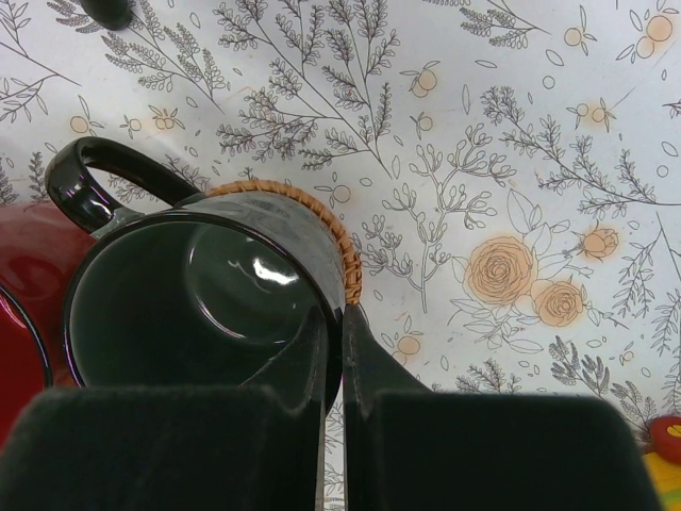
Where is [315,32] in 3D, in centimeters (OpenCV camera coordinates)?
(-1.2, -10.8, 19.8)

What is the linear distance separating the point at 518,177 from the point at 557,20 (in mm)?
75

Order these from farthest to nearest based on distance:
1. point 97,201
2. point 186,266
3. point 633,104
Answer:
point 633,104 → point 186,266 → point 97,201

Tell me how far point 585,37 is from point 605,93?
2.9cm

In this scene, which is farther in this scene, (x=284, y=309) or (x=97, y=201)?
(x=284, y=309)

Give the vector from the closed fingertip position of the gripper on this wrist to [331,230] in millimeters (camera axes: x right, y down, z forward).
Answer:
(-4, -34, 67)

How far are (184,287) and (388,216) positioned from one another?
0.107 m

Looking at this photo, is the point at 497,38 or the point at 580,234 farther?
the point at 580,234

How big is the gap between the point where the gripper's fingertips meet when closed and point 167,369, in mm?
74

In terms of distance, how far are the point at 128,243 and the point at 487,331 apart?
0.621 ft

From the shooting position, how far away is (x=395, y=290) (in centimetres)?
23.0

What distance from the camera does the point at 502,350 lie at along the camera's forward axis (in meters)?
0.241

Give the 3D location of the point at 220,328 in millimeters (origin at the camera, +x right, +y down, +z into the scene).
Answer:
(-57, 32, 197)

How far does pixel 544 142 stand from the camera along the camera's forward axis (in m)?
0.213

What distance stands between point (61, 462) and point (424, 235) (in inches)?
8.09

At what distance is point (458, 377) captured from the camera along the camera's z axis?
24.4 centimetres

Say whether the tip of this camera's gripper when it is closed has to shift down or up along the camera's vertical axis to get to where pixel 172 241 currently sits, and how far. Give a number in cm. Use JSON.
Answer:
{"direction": "up", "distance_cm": 2.7}

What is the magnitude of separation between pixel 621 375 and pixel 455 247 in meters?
0.132

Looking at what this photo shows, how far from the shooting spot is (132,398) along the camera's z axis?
3.3 cm

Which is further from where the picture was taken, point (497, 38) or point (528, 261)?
point (528, 261)

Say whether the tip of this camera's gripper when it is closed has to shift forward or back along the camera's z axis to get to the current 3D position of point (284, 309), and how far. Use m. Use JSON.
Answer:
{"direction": "forward", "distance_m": 0.051}

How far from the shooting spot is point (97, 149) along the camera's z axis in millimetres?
142

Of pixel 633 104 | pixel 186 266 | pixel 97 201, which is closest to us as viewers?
pixel 97 201

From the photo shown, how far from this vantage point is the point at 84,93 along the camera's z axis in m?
0.201

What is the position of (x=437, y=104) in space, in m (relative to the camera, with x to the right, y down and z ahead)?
(0.048, -0.077, 0.207)

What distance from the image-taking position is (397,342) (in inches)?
9.36

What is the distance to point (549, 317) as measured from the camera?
236 millimetres
